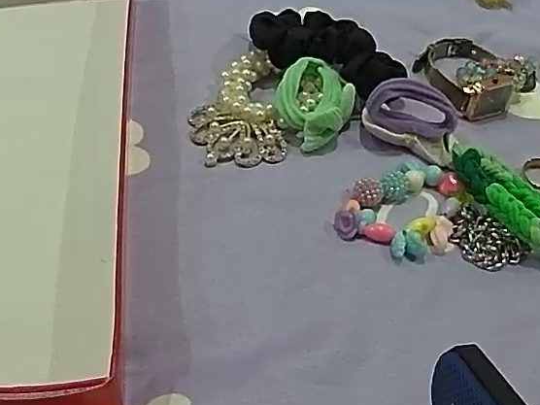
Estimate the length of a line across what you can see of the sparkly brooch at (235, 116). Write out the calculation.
Physical span ≈ 4.0 cm
Endpoints: (191, 130), (270, 106)
Span in the image = sqrt((270 - 191)^2 + (130 - 106)^2) = 83 px
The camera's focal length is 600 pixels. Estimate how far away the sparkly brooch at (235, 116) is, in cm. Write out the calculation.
Distance = focal length * physical span / span in the image = 600 * 4.0 / 83 = 28.9 cm
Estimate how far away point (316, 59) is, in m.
0.29
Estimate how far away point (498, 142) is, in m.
0.29
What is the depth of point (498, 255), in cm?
22.9
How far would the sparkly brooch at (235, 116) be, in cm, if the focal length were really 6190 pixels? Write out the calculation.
Distance = focal length * physical span / span in the image = 6190 * 4.0 / 83 = 298.3 cm
